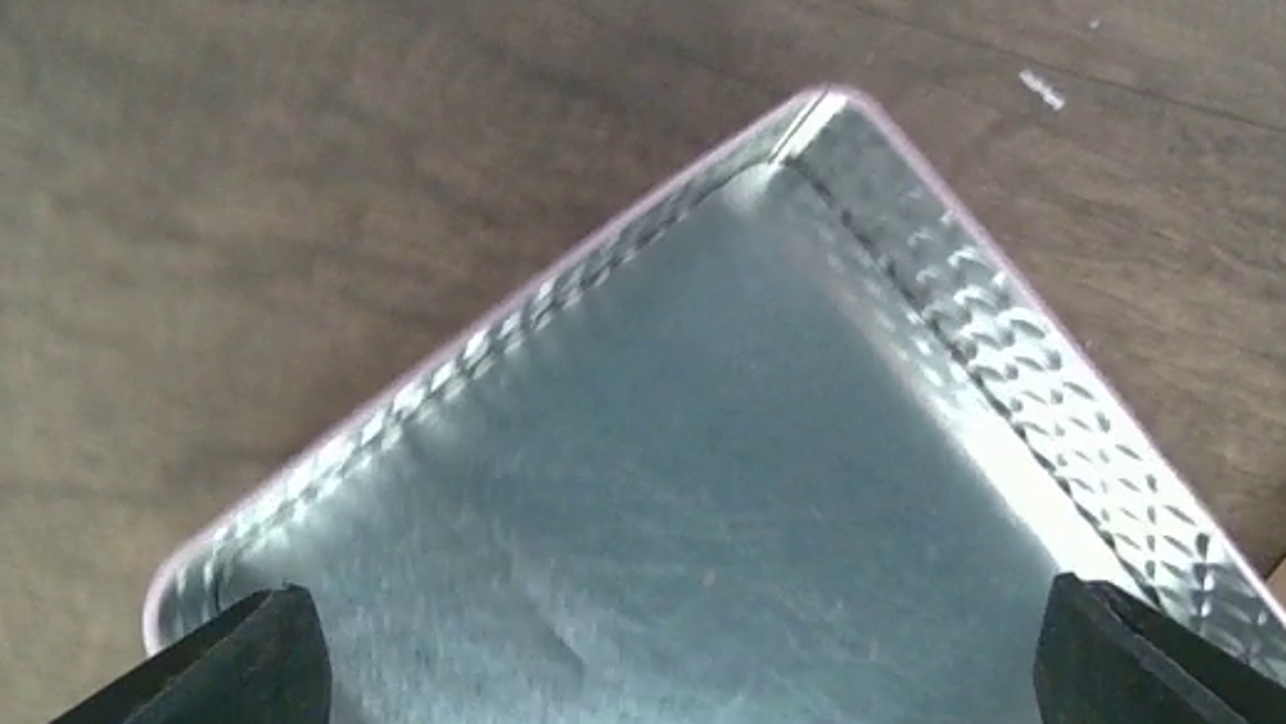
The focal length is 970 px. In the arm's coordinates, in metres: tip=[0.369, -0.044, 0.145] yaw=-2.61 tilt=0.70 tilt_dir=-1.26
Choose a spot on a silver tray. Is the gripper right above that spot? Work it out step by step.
Silver tray: pixel (719, 432)
Where the gripper would land: (582, 578)
Error right in the image ~ 0.032 m
Error up in the image ~ 0.033 m
Image right, in the arm's axes = (cos(yaw), sin(yaw)) = (cos(-2.61), sin(-2.61)) = (-0.862, -0.507)
Image up, in the arm's axes = (-sin(yaw), cos(yaw)) = (0.507, -0.862)
Move = error right * image right + error up * image up = 0.032 * (-0.862, -0.507) + 0.033 * (0.507, -0.862) = (-0.011, -0.045) m
Goal = tip + move = (0.369, -0.044) + (-0.011, -0.045) = (0.358, -0.089) m
Length of the move = sqrt((-0.011)**2 + (-0.045)**2) = 0.046 m
Lined up (within 0.02 m)? 0.046 >= 0.02, so no
